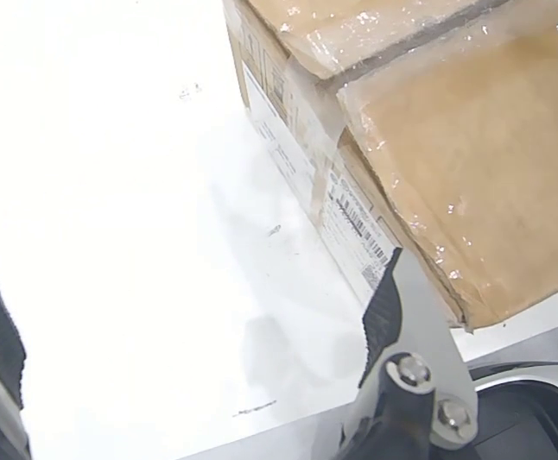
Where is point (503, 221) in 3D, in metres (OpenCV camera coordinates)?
(0.093, -0.004, 0.195)

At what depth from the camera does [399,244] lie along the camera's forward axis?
205 mm

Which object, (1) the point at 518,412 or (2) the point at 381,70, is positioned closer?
(2) the point at 381,70

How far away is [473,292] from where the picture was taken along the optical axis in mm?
188

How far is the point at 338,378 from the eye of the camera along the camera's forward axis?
1.103 ft

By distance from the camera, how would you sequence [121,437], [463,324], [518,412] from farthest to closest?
[518,412]
[121,437]
[463,324]

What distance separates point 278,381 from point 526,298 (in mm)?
200

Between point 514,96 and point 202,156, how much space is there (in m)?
0.250

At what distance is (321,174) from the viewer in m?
0.265

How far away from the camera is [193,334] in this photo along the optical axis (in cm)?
34.4

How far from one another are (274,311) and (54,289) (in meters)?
0.203

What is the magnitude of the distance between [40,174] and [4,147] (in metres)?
0.060

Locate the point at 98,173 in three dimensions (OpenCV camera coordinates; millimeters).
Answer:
(-176, -57, 383)

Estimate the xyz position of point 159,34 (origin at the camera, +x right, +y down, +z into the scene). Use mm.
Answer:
(-124, -209, 421)

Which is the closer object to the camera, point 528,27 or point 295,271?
point 528,27

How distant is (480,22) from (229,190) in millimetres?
221

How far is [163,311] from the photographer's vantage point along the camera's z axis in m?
0.349

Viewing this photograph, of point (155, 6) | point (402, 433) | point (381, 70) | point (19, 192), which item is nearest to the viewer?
point (402, 433)

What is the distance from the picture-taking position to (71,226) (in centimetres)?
36.8

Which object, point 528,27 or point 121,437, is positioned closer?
point 528,27

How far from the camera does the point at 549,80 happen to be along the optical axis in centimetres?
21.0

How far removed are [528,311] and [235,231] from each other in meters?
0.229

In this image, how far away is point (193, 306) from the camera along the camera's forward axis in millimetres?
350
